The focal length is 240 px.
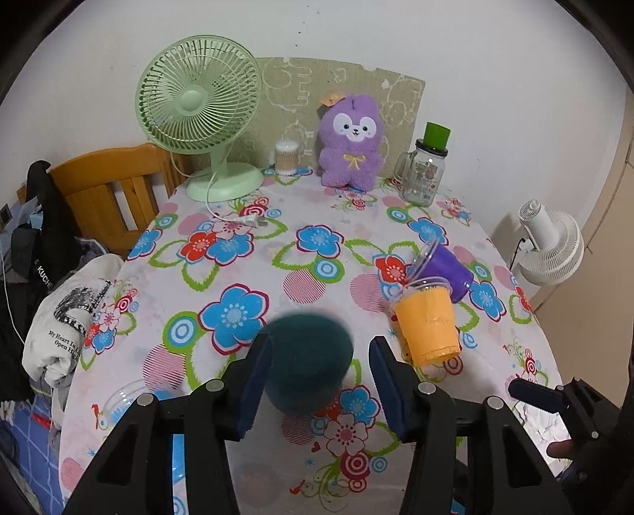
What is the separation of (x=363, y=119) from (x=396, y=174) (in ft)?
0.634

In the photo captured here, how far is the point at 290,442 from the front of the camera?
183mm

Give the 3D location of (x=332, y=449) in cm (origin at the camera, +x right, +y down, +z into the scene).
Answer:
(1.2, 15.7, 18.0)

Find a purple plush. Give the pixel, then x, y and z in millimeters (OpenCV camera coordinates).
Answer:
[351, 138], at (64, -278, 435)

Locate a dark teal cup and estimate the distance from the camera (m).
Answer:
(309,363), 0.136 m

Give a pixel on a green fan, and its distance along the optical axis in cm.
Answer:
[197,115], 27.7 cm

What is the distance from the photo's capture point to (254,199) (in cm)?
45.1

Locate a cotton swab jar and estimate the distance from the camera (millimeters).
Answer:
[285, 158], 502 millimeters

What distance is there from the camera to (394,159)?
1.817 ft

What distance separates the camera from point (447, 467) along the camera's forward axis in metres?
0.041

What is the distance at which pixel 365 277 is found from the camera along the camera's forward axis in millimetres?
330

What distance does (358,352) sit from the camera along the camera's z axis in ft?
0.830

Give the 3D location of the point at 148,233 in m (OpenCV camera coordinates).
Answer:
(-0.310, -0.079, 0.358)

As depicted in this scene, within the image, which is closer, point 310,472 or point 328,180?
point 310,472

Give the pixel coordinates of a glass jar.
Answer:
[424,174]

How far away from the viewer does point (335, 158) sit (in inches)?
18.16

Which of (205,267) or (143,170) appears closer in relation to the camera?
(205,267)

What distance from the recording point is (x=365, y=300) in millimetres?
303

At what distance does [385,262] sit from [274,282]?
166 millimetres

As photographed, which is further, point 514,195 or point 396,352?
point 514,195

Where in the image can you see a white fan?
[550,246]

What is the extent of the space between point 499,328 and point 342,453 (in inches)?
11.05

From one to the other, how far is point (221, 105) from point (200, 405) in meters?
0.385
